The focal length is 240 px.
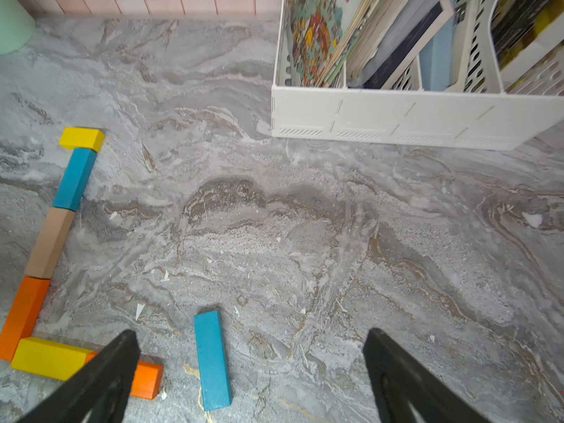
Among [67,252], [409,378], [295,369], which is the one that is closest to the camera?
[409,378]

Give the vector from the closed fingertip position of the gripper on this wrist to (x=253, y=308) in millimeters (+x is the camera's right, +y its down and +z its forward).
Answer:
(-26, 62, 197)

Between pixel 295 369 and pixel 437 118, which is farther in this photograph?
pixel 437 118

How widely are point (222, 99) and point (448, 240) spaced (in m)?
0.375

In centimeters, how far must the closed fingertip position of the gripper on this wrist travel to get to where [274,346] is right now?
21.0

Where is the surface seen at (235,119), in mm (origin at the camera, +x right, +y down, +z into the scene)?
(-77, -137, 372)

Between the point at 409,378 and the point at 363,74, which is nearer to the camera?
the point at 409,378

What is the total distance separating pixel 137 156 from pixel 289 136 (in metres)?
0.239

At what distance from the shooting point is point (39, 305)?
0.273 metres

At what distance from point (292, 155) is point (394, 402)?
30.4 centimetres

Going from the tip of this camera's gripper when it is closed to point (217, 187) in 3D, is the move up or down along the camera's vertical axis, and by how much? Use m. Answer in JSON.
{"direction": "up", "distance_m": 0.083}

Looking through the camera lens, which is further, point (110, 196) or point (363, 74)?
point (363, 74)

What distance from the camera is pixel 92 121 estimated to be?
363 mm

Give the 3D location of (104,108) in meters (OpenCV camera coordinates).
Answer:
(-0.306, -0.166, 0.372)

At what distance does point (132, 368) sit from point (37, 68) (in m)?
0.605

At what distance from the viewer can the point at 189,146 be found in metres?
0.355

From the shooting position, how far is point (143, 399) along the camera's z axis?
257 mm

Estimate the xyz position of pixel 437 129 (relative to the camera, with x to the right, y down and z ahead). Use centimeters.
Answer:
(19.2, -9.6, 32.3)

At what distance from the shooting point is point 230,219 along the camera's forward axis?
0.323m

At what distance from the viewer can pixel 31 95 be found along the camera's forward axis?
1.239 feet

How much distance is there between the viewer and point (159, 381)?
0.858 feet

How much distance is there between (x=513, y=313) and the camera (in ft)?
1.002

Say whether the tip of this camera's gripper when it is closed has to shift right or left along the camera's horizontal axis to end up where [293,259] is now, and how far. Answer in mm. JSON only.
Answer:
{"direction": "right", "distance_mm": 23}

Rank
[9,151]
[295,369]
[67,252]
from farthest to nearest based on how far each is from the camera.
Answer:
[9,151]
[67,252]
[295,369]

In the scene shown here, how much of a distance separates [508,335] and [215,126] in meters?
0.445

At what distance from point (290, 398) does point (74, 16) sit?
74.3 centimetres

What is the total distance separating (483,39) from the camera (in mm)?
298
